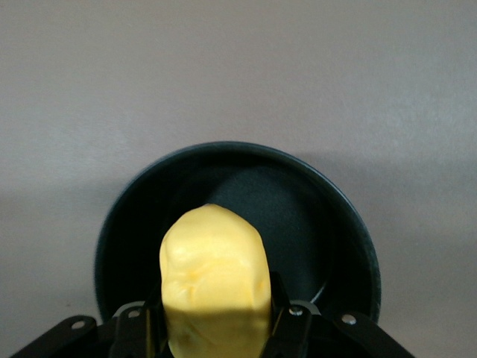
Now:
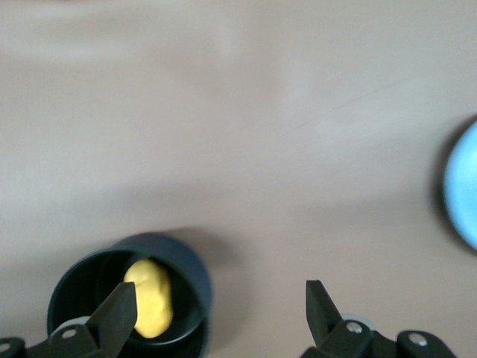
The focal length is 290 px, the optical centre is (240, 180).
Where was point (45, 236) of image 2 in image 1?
[101, 143]
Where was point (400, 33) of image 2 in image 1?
out of view
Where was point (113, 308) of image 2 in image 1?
on the gripper
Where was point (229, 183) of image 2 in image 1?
[396, 88]
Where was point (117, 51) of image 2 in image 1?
out of view
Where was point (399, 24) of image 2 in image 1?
out of view
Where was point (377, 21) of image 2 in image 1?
out of view
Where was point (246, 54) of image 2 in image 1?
out of view
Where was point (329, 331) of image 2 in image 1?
on the gripper
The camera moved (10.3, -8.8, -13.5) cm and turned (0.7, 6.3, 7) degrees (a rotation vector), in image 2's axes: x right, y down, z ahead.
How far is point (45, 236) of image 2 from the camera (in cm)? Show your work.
Same point in image 1: (101, 143)
Lens distortion: small
With the camera's turn undone = (101, 143) rotated by (-0.7, -6.3, -7) degrees = (56, 165)
Disparity in y = 165 - 236 = -71 px
Pixels from centre = 165 - 180 = -15 px
Depth = (focal length * move down - pixels from centre * move ahead) / disparity = (290 * (-8.8) - (-15) * (-13.5)) / (-71) = (-2552 - 202.5) / (-71) = -2754.5 / (-71) = 38.8 cm
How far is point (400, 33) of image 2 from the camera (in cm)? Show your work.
Same point in image 1: out of view, so can't triangulate
Depth ~ 35.7 cm
